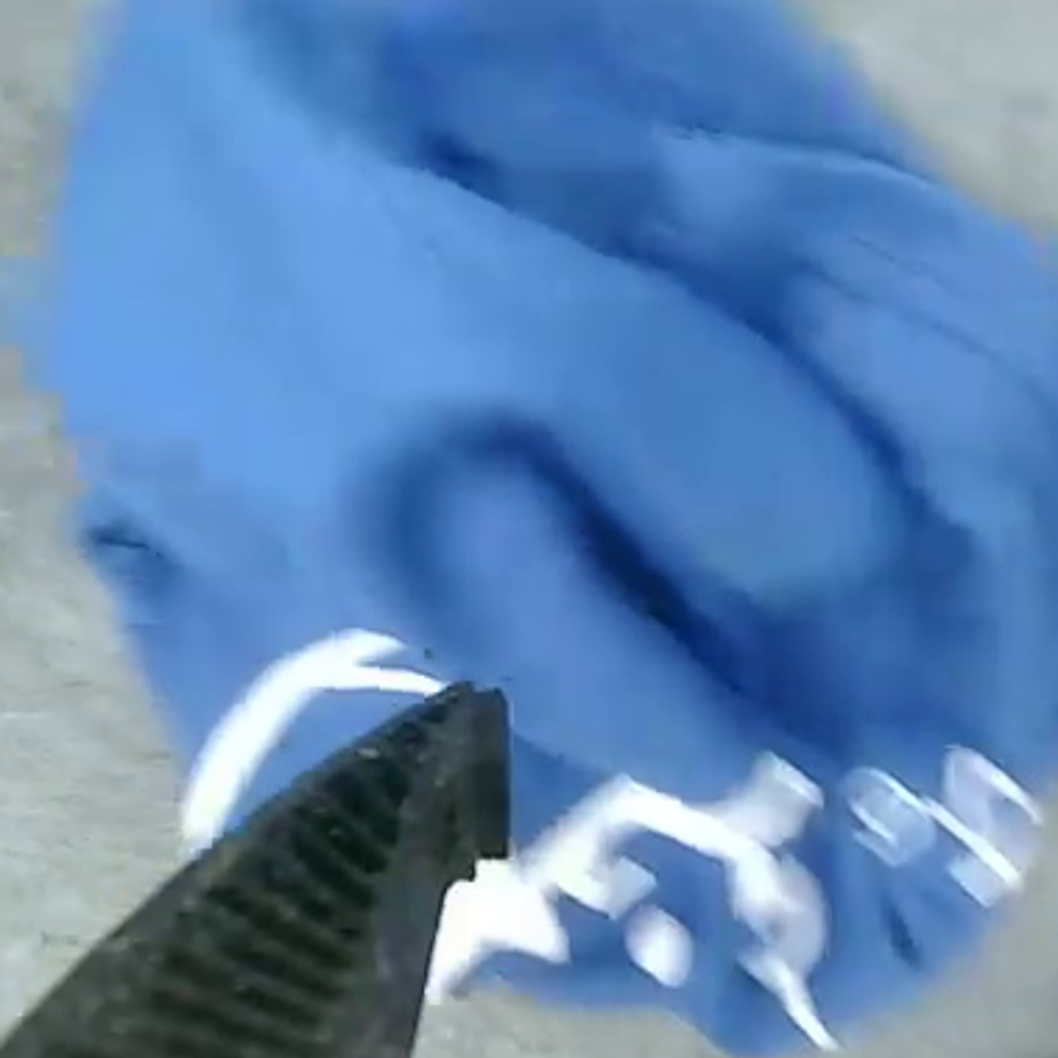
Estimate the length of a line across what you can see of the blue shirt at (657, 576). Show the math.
Physical size ≈ 21.2 cm
Edge pixels: (87, 63), (1010, 894)
Size in pixels = sqrt((1010 - 87)^2 + (894 - 63)^2) = 1242 px
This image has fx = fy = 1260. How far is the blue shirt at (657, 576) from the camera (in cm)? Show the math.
Depth = focal length * physical size / size in pixels = 1260 * 21.2 / 1242 = 21.5 cm
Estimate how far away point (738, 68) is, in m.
0.184
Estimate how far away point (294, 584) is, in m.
0.219
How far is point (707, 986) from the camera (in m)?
0.254
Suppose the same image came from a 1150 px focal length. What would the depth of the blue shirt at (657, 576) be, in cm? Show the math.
Depth = focal length * physical size / size in pixels = 1150 * 21.2 / 1242 = 19.6 cm
